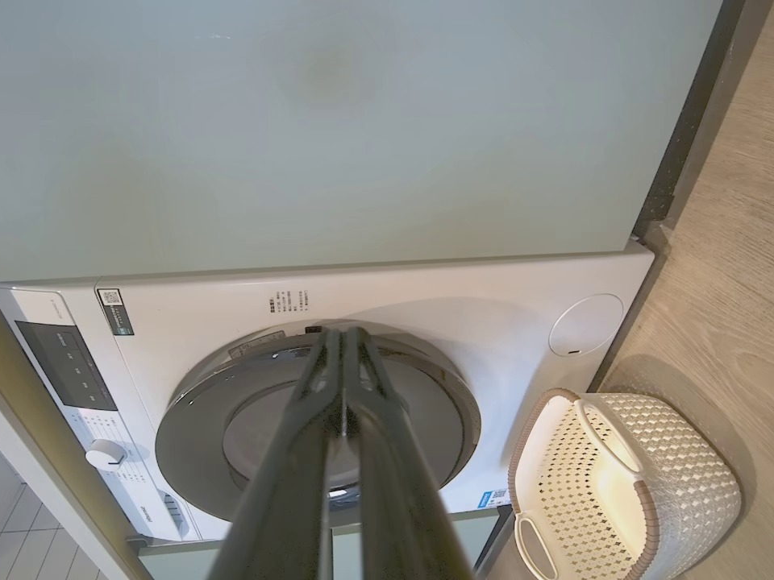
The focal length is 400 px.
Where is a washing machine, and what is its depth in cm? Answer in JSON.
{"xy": [168, 353], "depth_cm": 47.8}
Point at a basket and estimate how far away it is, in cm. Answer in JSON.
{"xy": [634, 480], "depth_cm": 39.5}
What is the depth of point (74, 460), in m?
0.595
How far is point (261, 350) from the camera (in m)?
0.446
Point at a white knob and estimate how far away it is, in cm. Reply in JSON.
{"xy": [107, 453], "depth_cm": 56.5}
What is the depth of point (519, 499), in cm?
64.7
